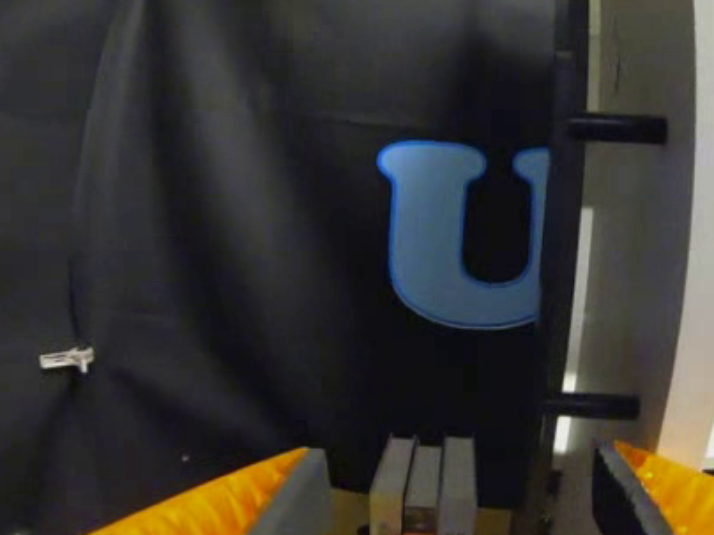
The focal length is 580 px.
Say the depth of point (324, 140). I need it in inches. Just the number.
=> 33.5
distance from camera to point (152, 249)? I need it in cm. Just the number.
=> 87.7
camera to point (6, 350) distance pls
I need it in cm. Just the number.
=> 68.6
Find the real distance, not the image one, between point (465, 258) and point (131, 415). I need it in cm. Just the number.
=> 65.1
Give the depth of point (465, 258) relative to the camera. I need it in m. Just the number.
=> 0.868
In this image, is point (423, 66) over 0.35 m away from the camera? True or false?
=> true
